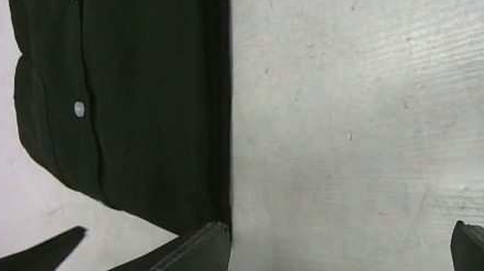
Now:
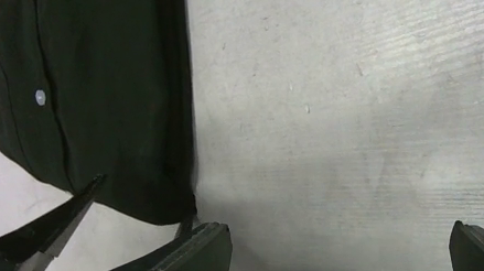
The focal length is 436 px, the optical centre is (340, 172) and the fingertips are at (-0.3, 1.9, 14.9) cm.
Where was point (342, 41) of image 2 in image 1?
[388, 74]
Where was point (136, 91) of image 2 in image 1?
[178, 108]
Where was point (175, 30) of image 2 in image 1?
[219, 52]
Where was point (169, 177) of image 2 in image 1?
[206, 192]
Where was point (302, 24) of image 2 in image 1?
[349, 55]
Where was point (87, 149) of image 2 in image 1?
[124, 161]
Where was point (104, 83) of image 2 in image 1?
[145, 99]
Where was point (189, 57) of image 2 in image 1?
[230, 78]
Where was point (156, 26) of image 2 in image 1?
[201, 48]
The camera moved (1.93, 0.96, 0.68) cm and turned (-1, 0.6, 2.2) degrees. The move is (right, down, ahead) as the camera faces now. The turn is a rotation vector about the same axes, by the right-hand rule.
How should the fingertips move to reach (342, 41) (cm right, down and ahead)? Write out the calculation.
Match in image 1: (388, 74)
Lens distortion: small
With the camera's turn undone = (388, 74) rotated by (1, -0.6, -2.2) degrees = (380, 64)
Disparity in x = 380 − 342 = 38 px
Pixels from centre = 380 − 340 = 40 px
Depth = (focal length × move right − pixels from centre × move ahead) ÷ disparity = (436 × 1.93 − 40 × 0.68) ÷ 38 = (841.48 − 27.2) ÷ 38 = 814.28 ÷ 38 = 21.4 cm
Right of the camera = (x − centre x) × depth ÷ focal length = (342 − 340) × 21.4 ÷ 436 = 0.1 cm
Down from the camera = (y − centre y) × depth ÷ focal length = (41 − 172) × 21.4 ÷ 436 = -6.4 cm
Offset = (right, down, depth) − fingertips = (0.1, -6.4, 21.4) − (-0.3, 1.9, 14.9) = (0.4, -8.3, 6.5) cm
Would the fingertips close on that exact spot? no
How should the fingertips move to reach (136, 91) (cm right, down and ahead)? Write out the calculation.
Match in image 1: (178, 108)
Lens distortion: small
With the camera's turn undone = (178, 108) rotated by (1, -0.6, -2.2) degrees = (170, 106)
Disparity in x = 170 − 136 = 34 px
Pixels from centre = 170 − 340 = -170 px
Depth = (focal length × move right − pixels from centre × move ahead) ÷ disparity = (436 × 1.93 − (-170) × 0.68) ÷ 34 = (841.48 − (-115.6)) ÷ 34 = 957.08 ÷ 34 = 28.1 cm
Right of the camera ≈ -13.3 cm
Down from the camera ≈ -5.3 cm
Offset = (right, down, depth) − fingertips = (-13.3, -5.3, 28.1) − (-0.3, 1.9, 14.9) = (-13.0, -7.2, 13.2) cm
Would the fingertips close on that exact spot? no
